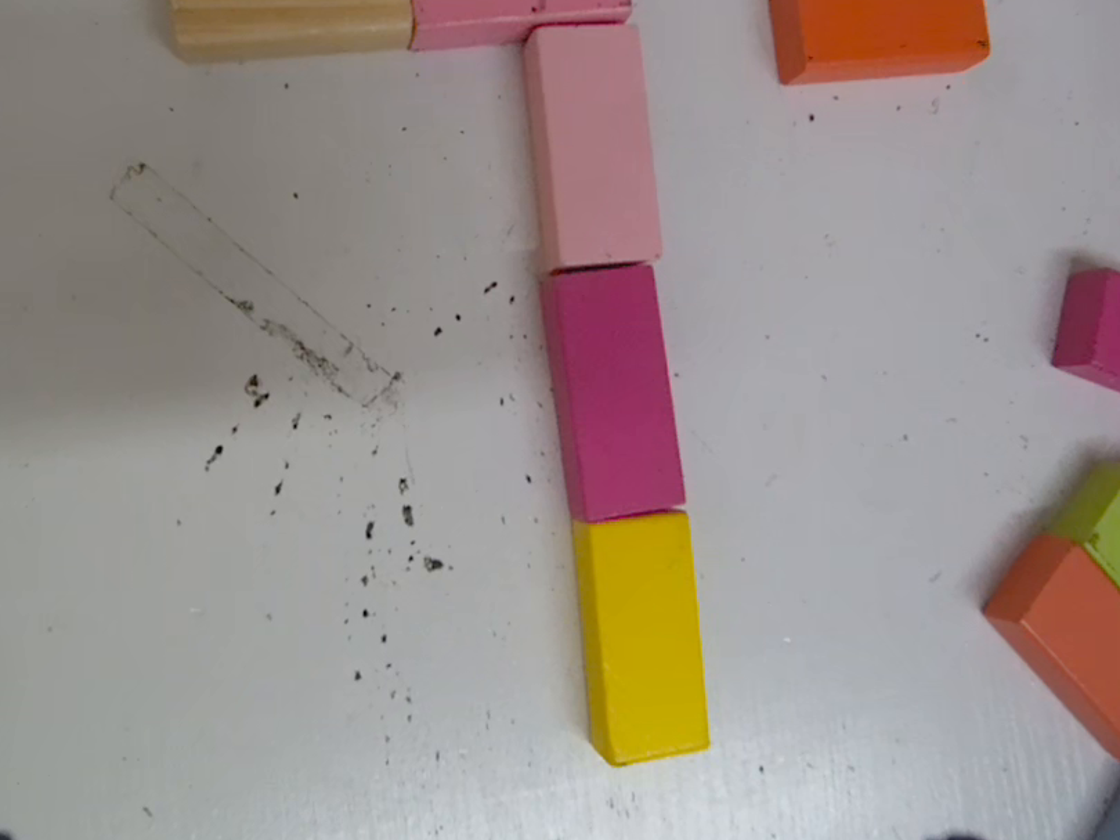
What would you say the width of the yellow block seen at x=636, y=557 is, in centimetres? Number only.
3.0
